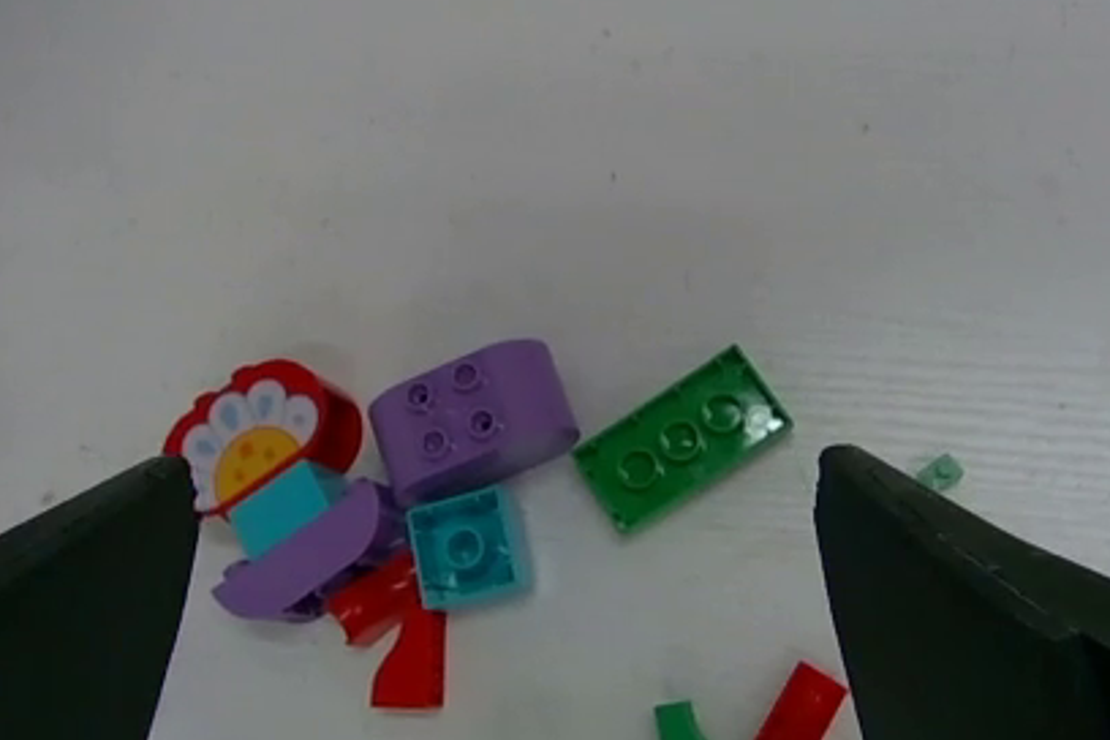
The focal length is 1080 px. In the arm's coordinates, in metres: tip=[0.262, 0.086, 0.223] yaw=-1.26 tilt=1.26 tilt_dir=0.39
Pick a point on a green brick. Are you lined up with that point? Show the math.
Green brick: at (714, 420)
Going straight down, the gripper lands at: (692, 627)
Offset right in the image: about 0.013 m
Offset up in the image: about 0.062 m
Image right, in the arm's axes = (cos(yaw), sin(yaw)) = (cos(-1.26), sin(-1.26)) = (0.306, -0.952)
Image up, in the arm's axes = (-sin(yaw), cos(yaw)) = (0.952, 0.306)
Move = offset right * image right + offset up * image up = 0.013 * (0.306, -0.952) + 0.062 * (0.952, 0.306) = (0.063, 0.007) m
New position = tip + move = (0.262, 0.086) + (0.063, 0.007) = (0.325, 0.093) m
Length of the move = sqrt(0.063^2 + 0.007^2) = 0.063 m
Lined up (within 0.02 m)? 0.063 >= 0.02, so no
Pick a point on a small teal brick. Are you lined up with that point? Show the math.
Small teal brick: at (472, 556)
Going straight down, the gripper lands at: (692, 627)
Offset right in the image: about -0.066 m
Offset up in the image: about 0.023 m
Image right, in the arm's axes = (cos(yaw), sin(yaw)) = (cos(-1.26), sin(-1.26)) = (0.306, -0.952)
Image up, in the arm's axes = (-sin(yaw), cos(yaw)) = (0.952, 0.306)
Move = offset right * image right + offset up * image up = -0.066 * (0.306, -0.952) + 0.023 * (0.952, 0.306) = (0.002, 0.070) m
New position = tip + move = (0.262, 0.086) + (0.002, 0.070) = (0.264, 0.156) m
Length of the move = sqrt(0.002^2 + 0.070^2) = 0.070 m
Lined up (within 0.02 m)? 0.070 >= 0.02, so no
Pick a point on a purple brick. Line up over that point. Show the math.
Purple brick: at (477, 420)
Going straight down, the gripper lands at: (692, 627)
Offset right in the image: about -0.056 m
Offset up in the image: about 0.059 m
Image right, in the arm's axes = (cos(yaw), sin(yaw)) = (cos(-1.26), sin(-1.26)) = (0.306, -0.952)
Image up, in the arm's axes = (-sin(yaw), cos(yaw)) = (0.952, 0.306)
Move = offset right * image right + offset up * image up = -0.056 * (0.306, -0.952) + 0.059 * (0.952, 0.306) = (0.039, 0.071) m
New position = tip + move = (0.262, 0.086) + (0.039, 0.071) = (0.301, 0.157) m
Length of the move = sqrt(0.039^2 + 0.071^2) = 0.081 m
Lined up to begin with (within 0.02 m)? 0.081 >= 0.02, so no
